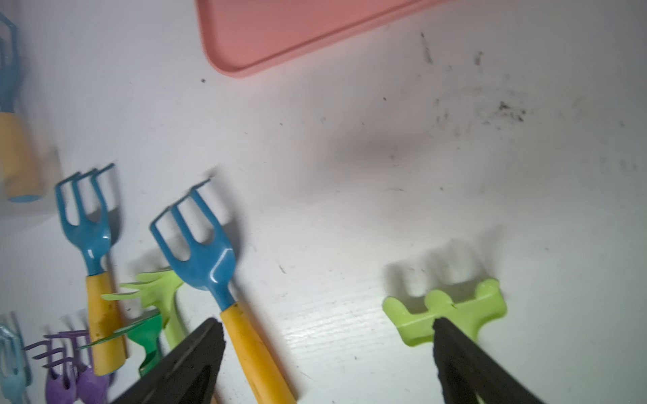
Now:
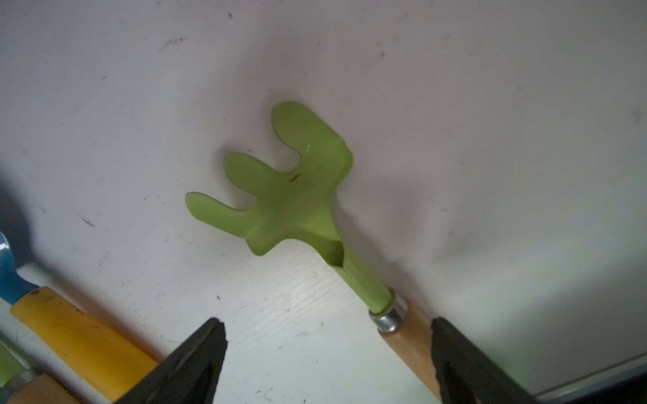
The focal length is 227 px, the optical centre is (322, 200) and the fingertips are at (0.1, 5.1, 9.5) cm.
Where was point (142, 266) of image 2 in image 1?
[307, 312]
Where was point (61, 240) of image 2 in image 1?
[256, 272]
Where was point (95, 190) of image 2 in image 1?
[297, 252]
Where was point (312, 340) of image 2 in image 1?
out of view
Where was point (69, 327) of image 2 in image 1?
[249, 338]
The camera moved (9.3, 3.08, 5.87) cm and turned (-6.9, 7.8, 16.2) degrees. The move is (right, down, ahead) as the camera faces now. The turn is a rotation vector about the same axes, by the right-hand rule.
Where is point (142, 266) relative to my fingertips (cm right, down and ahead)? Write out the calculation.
Match in image 1: (307, 312)
Lens distortion: small
With the camera's turn undone = (307, 312) rotated by (6.9, -7.8, -16.2) degrees = (305, 285)
Shift in x = 305 - 142 = 163 px
Pixels from centre = 305 - 322 = -17 px
Depth = (focal length · move right - pixels from centre · move ahead) / shift = (227 · 9.3 - (-17) · 5.87) / 163 = (2111.1 - (-99.79)) / 163 = 2210.89 / 163 = 13.6 cm
Right of the camera ≈ -10.8 cm
Down from the camera ≈ 3.7 cm
From the fingertips = (right, down, depth) - fingertips = (-10.8, 3.7, 13.6) - (0.1, 5.1, 9.5) = (-10.9, -1.4, 4.1) cm
Would the fingertips close on that exact spot? no
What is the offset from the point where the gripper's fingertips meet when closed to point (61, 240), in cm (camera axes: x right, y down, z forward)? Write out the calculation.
Match in image 1: (256, 272)
Lens distortion: small
With the camera's turn undone = (256, 272) rotated by (6.9, -7.8, -16.2) degrees = (244, 265)
Shift in x = 244 - 61 = 183 px
Pixels from centre = 244 - 322 = -78 px
Depth = (focal length · move right - pixels from centre · move ahead) / shift = (227 · 9.3 - (-78) · 5.87) / 183 = (2111.1 - (-457.86)) / 183 = 2568.96 / 183 = 14.0 cm
Right of the camera ≈ -16.2 cm
Down from the camera ≈ 2.3 cm
From the fingertips = (right, down, depth) - fingertips = (-16.2, 2.3, 14.0) - (0.1, 5.1, 9.5) = (-16.3, -2.8, 4.5) cm
Would the fingertips close on that exact spot? no
